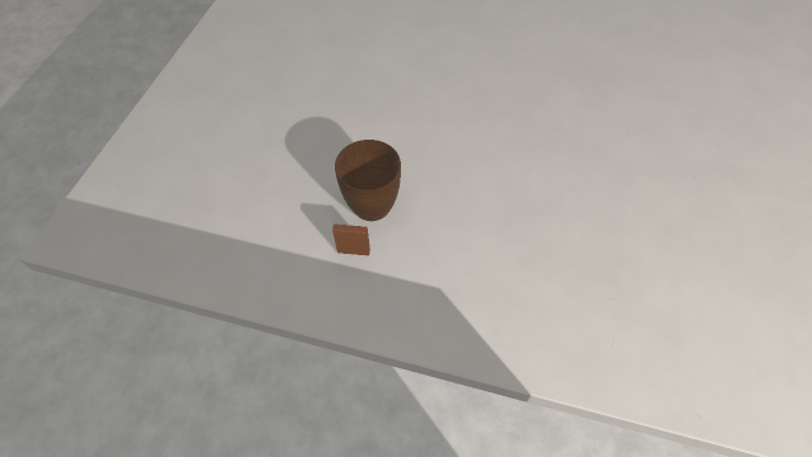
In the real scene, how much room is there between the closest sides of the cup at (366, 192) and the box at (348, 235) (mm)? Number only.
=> 30
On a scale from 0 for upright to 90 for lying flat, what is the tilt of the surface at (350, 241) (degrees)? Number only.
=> 0
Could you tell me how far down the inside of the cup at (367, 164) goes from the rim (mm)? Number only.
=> 83
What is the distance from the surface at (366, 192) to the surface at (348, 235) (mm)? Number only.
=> 57
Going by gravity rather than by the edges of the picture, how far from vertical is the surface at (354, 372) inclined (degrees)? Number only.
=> 90
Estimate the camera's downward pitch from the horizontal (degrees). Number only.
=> 57
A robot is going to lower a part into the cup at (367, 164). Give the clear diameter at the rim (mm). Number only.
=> 77
